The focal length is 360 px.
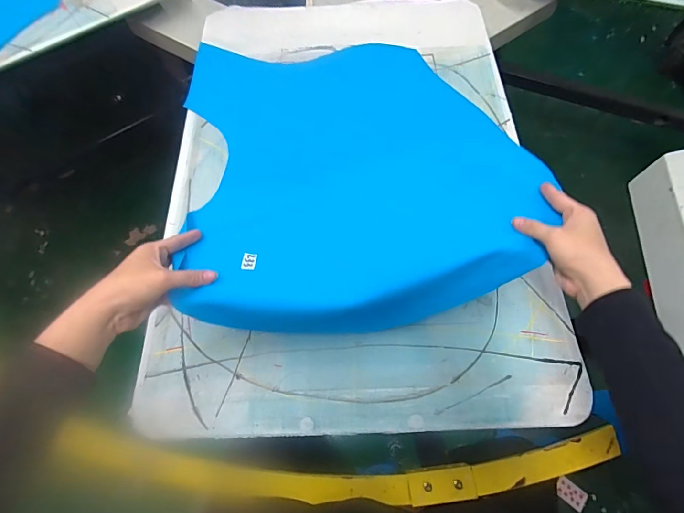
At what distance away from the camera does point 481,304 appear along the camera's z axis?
51.5 cm

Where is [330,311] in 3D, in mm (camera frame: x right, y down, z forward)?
(-17, 78, 505)

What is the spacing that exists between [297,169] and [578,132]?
1782mm

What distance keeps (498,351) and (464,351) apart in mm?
47

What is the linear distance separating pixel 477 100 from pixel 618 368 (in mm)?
524

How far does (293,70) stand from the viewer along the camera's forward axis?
0.735 meters

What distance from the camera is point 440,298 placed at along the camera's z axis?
0.485 metres

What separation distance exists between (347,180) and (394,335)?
0.933 ft

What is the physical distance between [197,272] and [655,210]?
59.2 centimetres

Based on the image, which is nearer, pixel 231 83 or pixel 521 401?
pixel 521 401

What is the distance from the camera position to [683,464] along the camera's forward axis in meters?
0.287

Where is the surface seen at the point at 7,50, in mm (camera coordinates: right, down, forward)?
(-744, -458, 796)

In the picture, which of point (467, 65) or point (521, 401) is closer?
point (521, 401)

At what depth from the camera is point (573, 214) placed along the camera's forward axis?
417mm

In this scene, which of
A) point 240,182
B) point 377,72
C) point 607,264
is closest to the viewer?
point 607,264

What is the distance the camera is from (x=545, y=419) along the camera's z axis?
0.458m

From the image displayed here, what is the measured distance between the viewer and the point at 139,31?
2.964 ft

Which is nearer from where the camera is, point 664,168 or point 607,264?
point 607,264

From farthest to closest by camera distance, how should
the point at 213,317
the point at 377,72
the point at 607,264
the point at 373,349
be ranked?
the point at 377,72 > the point at 373,349 > the point at 213,317 > the point at 607,264

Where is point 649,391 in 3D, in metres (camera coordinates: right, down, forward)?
(0.278, 0.123, 0.323)

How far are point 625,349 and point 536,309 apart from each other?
0.555 feet

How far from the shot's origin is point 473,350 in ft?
1.607

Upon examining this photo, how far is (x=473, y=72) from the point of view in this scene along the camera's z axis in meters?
0.707
